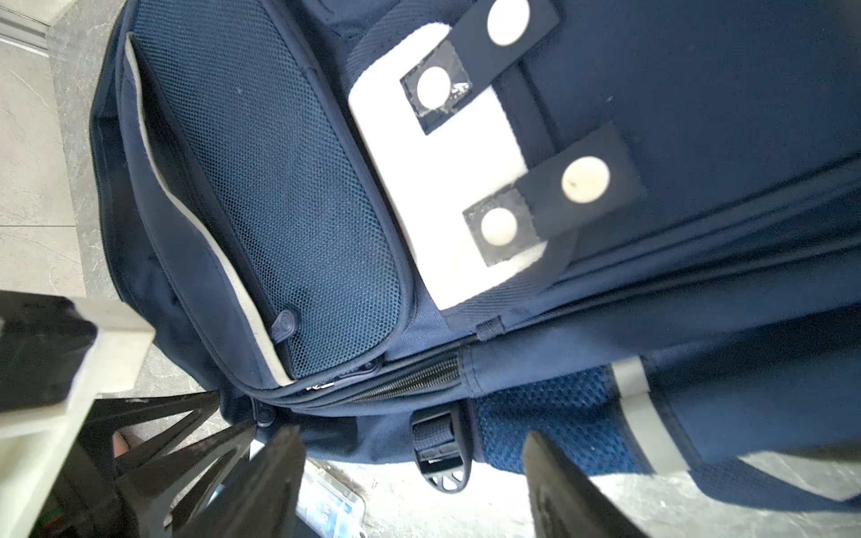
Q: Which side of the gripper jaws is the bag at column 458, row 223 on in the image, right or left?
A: right
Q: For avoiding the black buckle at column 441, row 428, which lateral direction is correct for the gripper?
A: left
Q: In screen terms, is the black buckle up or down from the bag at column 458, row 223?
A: down
